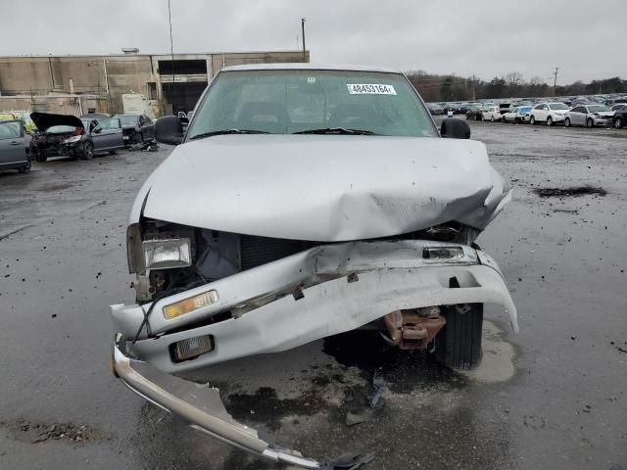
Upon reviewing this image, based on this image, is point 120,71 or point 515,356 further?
point 120,71

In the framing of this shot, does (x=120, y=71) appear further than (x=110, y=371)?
Yes

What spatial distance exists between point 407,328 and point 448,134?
2.40m

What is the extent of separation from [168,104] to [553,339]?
58.6m

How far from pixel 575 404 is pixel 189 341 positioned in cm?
222

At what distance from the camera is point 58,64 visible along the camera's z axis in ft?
181

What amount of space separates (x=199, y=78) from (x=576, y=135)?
4050 centimetres

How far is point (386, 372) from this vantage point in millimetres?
3246

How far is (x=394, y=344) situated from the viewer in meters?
2.75

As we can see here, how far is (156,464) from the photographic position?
244cm

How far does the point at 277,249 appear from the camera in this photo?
9.18 feet

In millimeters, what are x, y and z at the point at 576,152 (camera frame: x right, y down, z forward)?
(8729, -2747, 16453)

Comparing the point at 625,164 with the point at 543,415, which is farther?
the point at 625,164

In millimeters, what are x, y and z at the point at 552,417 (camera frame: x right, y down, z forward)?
(1333, 1021, 2770)

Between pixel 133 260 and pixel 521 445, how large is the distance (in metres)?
2.21

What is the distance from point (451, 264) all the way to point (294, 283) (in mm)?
838

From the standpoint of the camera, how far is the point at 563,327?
391 cm

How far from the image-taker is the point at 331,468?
2299 mm

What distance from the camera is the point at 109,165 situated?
54.1ft

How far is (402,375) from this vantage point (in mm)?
3207

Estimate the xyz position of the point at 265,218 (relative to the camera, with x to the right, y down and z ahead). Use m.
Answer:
(-0.22, -0.08, 2.34)

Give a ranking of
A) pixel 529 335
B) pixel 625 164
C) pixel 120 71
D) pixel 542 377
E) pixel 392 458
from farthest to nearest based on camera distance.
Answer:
pixel 120 71 → pixel 625 164 → pixel 529 335 → pixel 542 377 → pixel 392 458

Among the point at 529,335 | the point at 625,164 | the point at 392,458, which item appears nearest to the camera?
the point at 392,458
